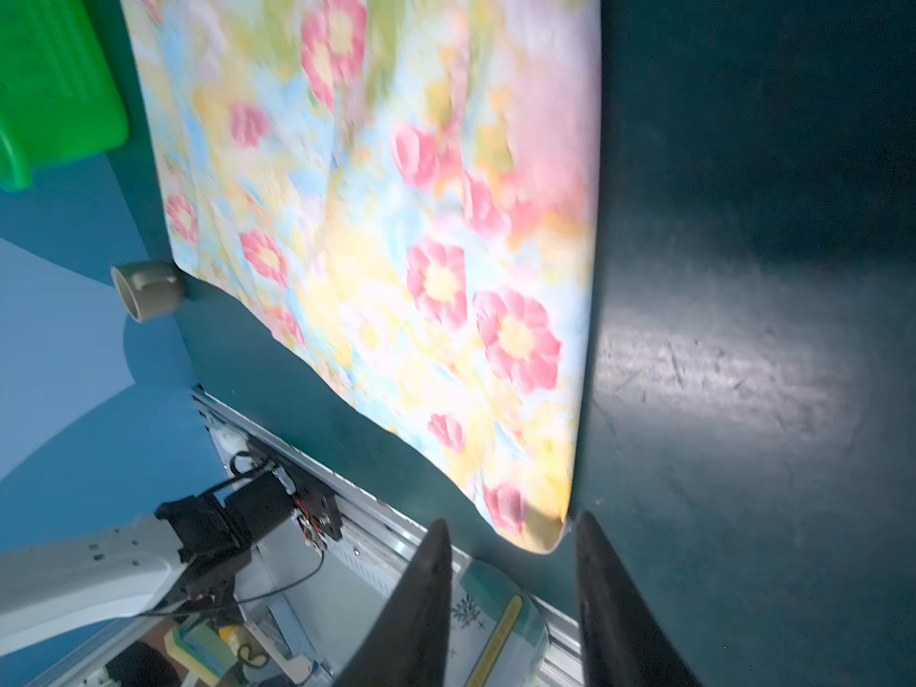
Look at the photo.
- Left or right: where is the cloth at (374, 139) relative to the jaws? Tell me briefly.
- Looks like left.
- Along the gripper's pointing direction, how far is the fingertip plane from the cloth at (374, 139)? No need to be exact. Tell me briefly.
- Something like 141 millimetres.
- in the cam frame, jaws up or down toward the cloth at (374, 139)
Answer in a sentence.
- Move up in the image.
